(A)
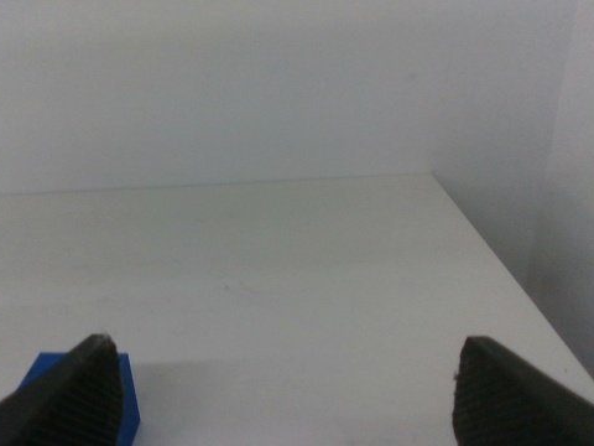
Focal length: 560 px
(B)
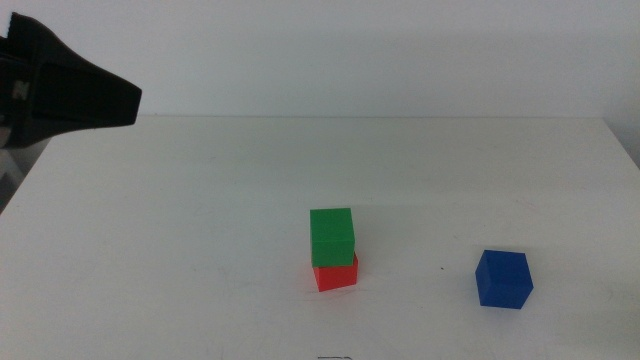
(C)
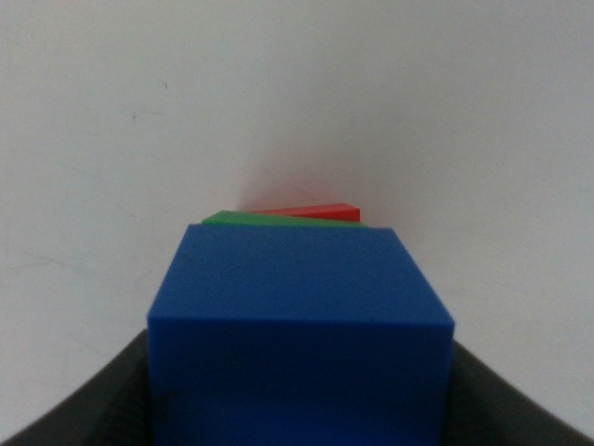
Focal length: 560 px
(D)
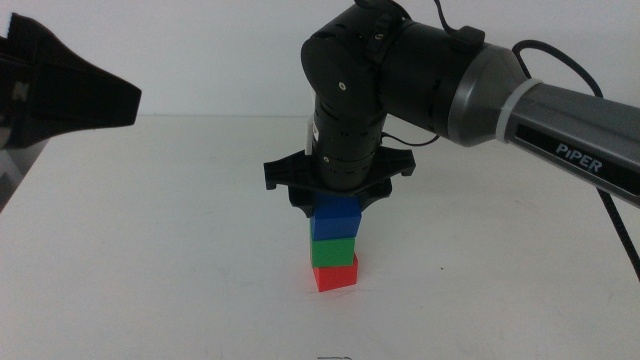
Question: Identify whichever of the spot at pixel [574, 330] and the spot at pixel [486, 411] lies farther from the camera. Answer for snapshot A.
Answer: the spot at pixel [574, 330]

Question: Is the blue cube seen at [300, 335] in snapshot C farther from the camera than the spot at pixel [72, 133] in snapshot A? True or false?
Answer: false

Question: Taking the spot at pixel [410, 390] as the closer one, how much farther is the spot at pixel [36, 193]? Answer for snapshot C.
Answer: roughly 141mm

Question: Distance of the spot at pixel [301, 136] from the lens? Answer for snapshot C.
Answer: roughly 239mm

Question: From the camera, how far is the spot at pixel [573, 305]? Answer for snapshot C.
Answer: roughly 255mm

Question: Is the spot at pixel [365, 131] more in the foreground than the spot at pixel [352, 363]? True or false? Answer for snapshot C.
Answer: false

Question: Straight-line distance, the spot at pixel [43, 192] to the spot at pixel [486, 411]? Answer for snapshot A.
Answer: roughly 639mm

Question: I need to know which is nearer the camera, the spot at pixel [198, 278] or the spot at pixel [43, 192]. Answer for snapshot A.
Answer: the spot at pixel [198, 278]

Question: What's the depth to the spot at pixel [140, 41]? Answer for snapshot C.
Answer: roughly 234mm

